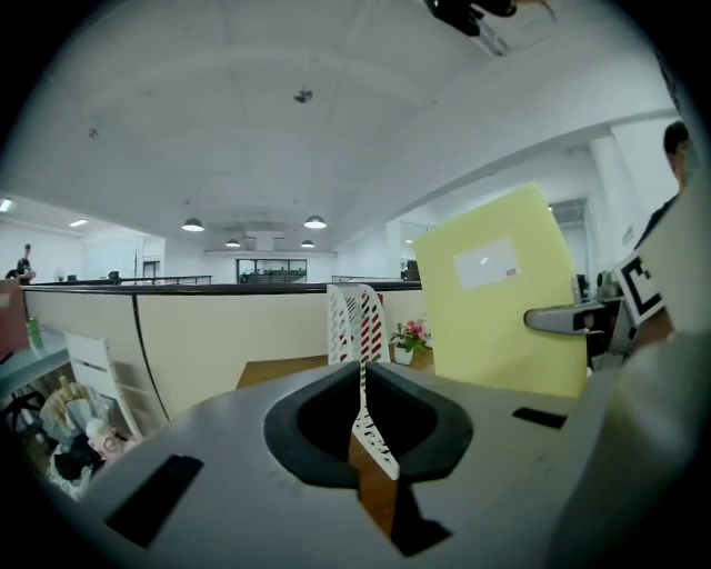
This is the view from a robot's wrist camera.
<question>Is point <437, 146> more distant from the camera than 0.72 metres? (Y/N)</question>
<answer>Y</answer>
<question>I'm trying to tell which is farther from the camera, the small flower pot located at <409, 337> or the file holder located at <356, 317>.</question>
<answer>small flower pot</answer>
